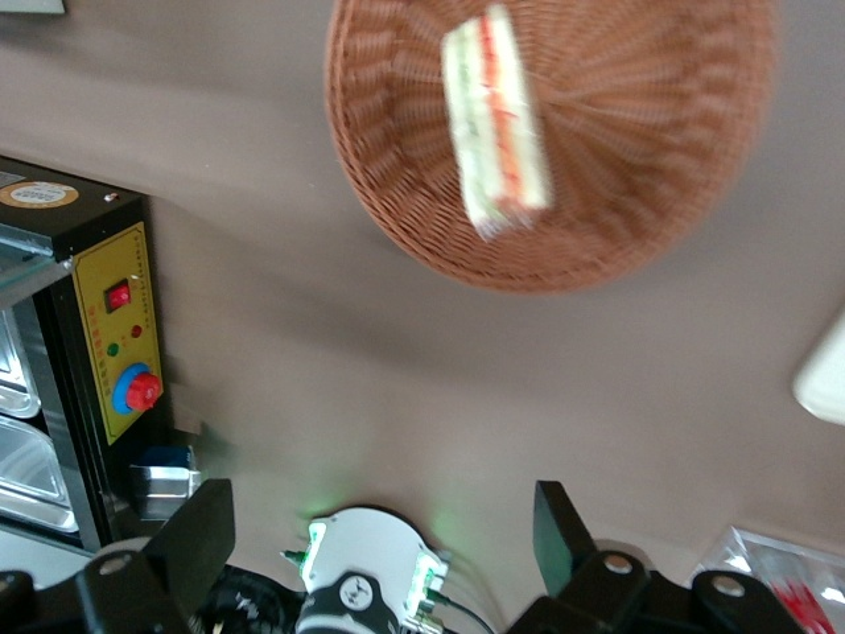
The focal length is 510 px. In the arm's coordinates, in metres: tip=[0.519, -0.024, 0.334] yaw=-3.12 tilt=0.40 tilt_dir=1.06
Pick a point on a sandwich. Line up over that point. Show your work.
Sandwich: at (495, 124)
Where the gripper would land: (488, 201)
Error right in the image ≈ 0.010 m
Error up in the image ≈ 0.077 m
Image right, in the arm's axes = (cos(yaw), sin(yaw)) = (cos(-3.12), sin(-3.12)) = (-1.000, -0.022)
Image up, in the arm's axes = (-sin(yaw), cos(yaw)) = (0.022, -1.000)
Move = error right × image right + error up × image up = 0.010 × (-1.000, -0.022) + 0.077 × (0.022, -1.000) = (-0.008, -0.077) m
Goal = tip + move = (0.519, -0.024) + (-0.008, -0.077) = (0.511, -0.101) m
Length of the move = √((-0.008)² + (-0.077)²) = 0.077 m
Lined up before the move (within 0.02 m)? 0.077 ≥ 0.02, so no
